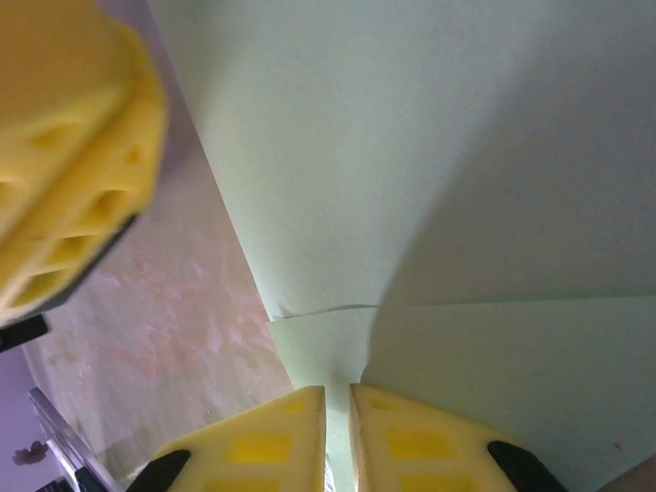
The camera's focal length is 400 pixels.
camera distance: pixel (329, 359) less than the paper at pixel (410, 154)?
no

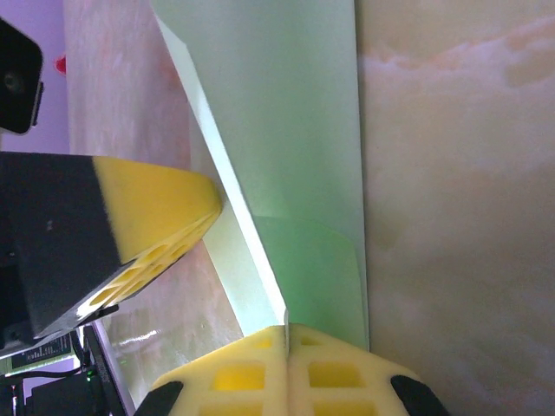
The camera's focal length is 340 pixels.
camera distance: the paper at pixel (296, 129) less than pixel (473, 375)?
no

